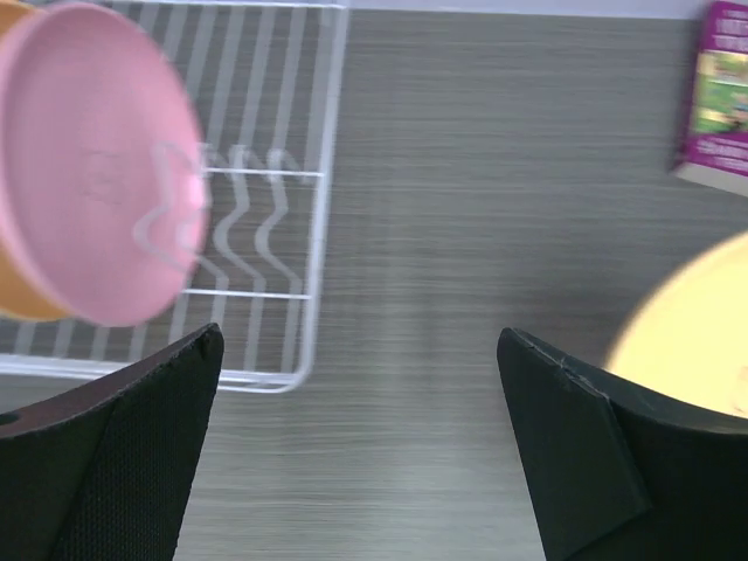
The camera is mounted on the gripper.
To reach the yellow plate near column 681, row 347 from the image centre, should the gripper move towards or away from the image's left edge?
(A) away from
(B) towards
(A) away from

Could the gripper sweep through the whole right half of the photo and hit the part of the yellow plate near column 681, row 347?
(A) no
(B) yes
(B) yes

